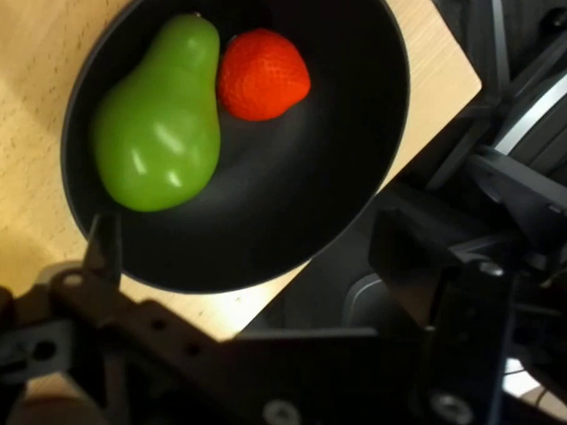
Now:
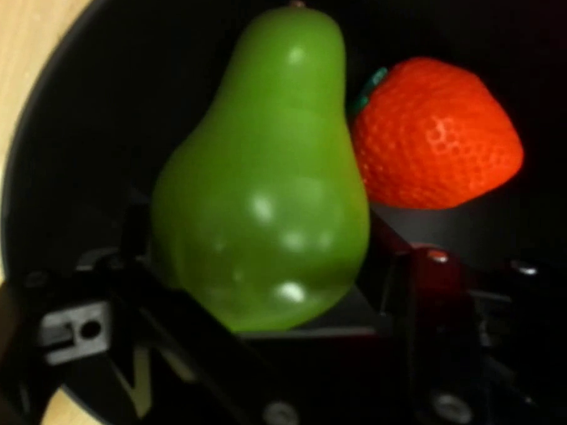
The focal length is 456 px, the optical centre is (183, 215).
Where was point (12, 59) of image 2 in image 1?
[33, 14]
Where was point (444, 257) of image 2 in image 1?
on the gripper
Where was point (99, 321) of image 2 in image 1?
on the gripper
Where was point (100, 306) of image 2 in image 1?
on the gripper
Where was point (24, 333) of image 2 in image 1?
on the gripper
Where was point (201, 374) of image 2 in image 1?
on the gripper
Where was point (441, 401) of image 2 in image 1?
on the gripper
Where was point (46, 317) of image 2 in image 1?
on the gripper
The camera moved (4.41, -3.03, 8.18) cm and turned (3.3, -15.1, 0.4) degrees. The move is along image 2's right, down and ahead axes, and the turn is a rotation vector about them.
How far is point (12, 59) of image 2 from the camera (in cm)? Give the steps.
Same point in image 1: (33, 14)
Lens distortion: small
With the camera's turn undone = (33, 14) rotated by (-3.3, 15.1, -0.4) degrees = (159, 54)
Disparity in x = 159 - 12 = 147 px
Pixels from centre = 159 - 183 = -24 px
Depth = (focal length * move right - pixels from centre * move ahead) / disparity = (456 * 4.41 - (-24) * 8.18) / 147 = (2010.96 - (-196.32)) / 147 = 2207.28 / 147 = 15.0 cm
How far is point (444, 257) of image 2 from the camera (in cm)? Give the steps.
Same point in image 1: it moves with the camera, so can't triangulate
Depth by eye ≈ 12.4 cm
